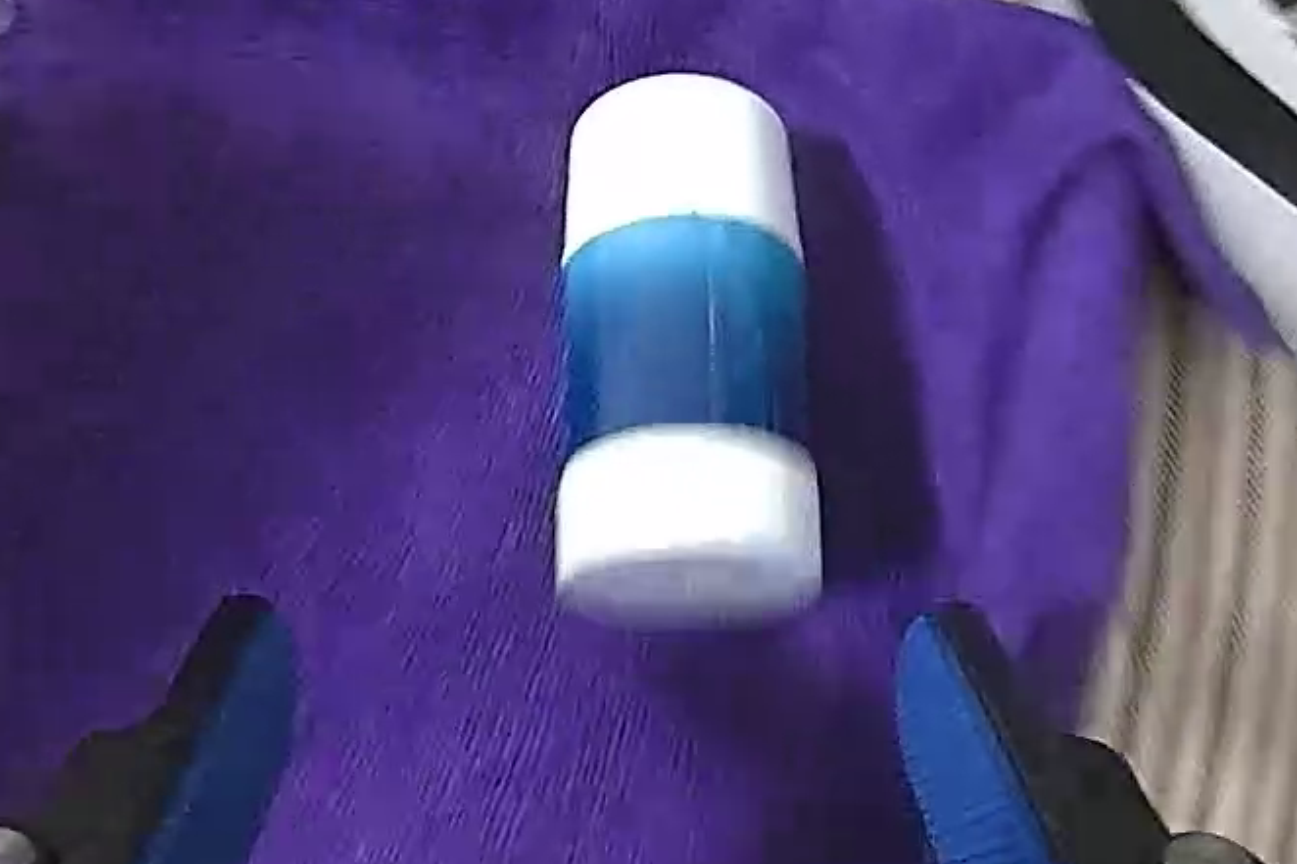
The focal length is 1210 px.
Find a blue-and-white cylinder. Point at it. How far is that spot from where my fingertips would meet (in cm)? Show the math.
Where the fingertips would meet: pixel (609, 644), depth: about 12.9 cm
Blue-and-white cylinder: pixel (682, 334), depth: about 16.2 cm
Ahead = object depth - fingertip depth = 16.2 - 12.9 = 3.3 cm
Right of the fingertips: about 1.0 cm
Down from the fingertips: about -3.4 cm
Total distance = sqrt(ahead^2 + right^2 + down^2) = sqrt(3.3^2 + 1.0^2 + (-3.4)^2) = 4.8 cm
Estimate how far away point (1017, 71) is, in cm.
18.2
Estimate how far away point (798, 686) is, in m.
0.168
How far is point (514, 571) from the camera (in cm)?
18.0
